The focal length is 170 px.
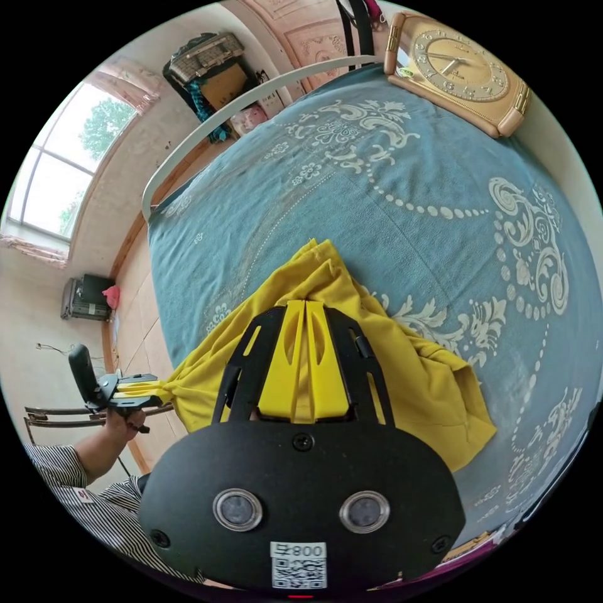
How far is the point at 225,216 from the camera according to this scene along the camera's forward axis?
0.286 meters

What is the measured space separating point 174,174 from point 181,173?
0.100 metres

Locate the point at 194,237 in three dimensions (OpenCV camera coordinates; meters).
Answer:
(-0.227, -0.142, 0.307)

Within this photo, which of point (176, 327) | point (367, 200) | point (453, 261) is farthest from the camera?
point (176, 327)

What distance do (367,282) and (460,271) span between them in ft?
0.396

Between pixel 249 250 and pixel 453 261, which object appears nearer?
pixel 453 261

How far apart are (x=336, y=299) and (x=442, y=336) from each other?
132 mm

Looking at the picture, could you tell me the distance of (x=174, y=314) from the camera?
0.297m

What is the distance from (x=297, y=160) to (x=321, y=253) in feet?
0.695

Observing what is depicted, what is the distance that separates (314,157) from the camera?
0.242 metres

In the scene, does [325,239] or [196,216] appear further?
[196,216]

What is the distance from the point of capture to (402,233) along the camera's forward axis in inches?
7.40

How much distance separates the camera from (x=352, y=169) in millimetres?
217

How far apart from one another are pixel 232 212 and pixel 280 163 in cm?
13.1

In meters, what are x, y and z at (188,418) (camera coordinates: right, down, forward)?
(-0.191, 0.184, 0.217)

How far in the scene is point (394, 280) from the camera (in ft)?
0.616

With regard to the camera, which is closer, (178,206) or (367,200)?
(367,200)

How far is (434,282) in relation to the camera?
16.9 centimetres

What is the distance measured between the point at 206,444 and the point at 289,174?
1.129ft

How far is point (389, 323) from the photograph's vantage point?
15.8 centimetres

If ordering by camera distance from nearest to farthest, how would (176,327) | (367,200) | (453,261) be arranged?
(453,261) < (367,200) < (176,327)

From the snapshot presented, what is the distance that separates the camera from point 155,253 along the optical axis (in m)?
0.354

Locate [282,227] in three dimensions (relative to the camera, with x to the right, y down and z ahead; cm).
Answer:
(-3.1, -11.6, 24.3)
